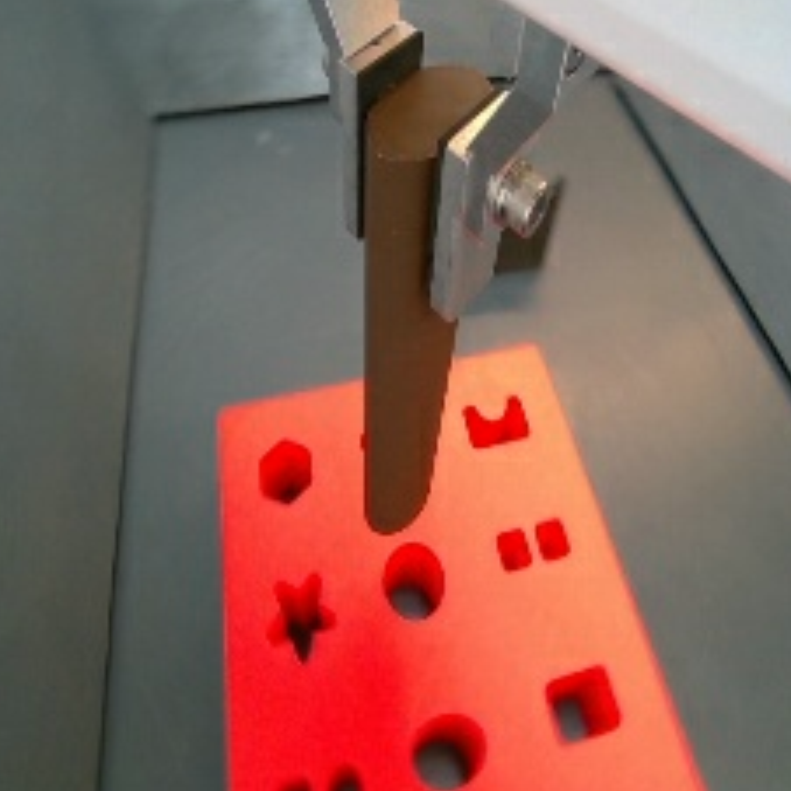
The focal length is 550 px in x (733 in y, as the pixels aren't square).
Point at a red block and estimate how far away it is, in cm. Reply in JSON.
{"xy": [628, 603], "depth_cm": 30.9}
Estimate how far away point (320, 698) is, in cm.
28.3
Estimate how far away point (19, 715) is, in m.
0.281
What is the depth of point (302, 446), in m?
0.353
